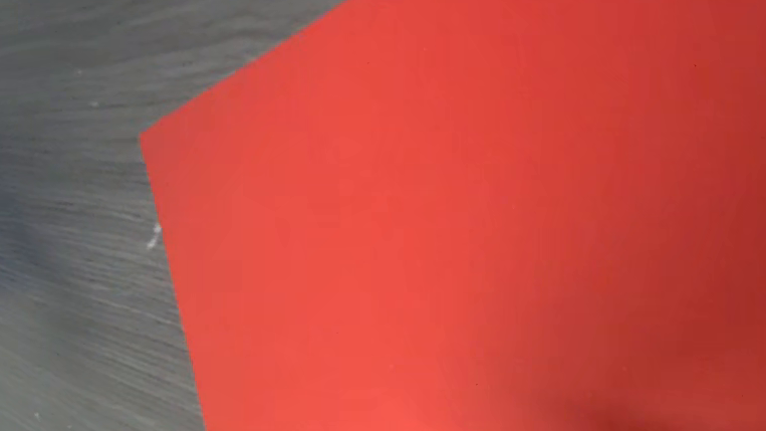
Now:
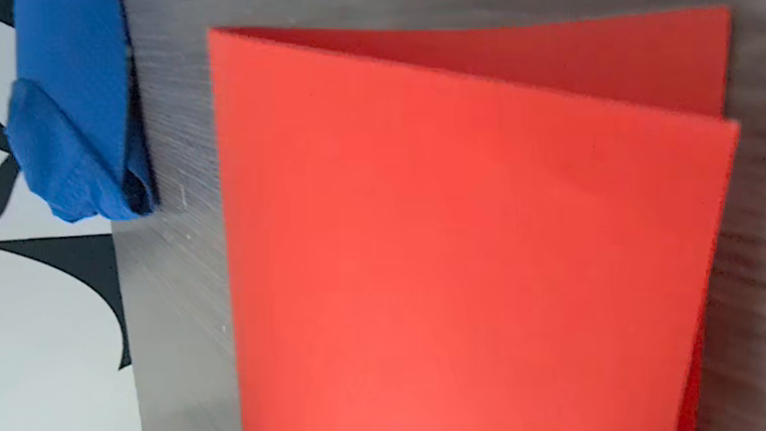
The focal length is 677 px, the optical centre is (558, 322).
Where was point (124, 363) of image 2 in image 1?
out of view
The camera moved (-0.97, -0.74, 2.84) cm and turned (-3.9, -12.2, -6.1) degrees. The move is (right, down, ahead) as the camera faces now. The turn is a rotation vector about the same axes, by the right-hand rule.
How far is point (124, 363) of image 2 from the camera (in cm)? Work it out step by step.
Same point in image 1: out of view, so can't triangulate
Depth by eye ≈ 61.4 cm
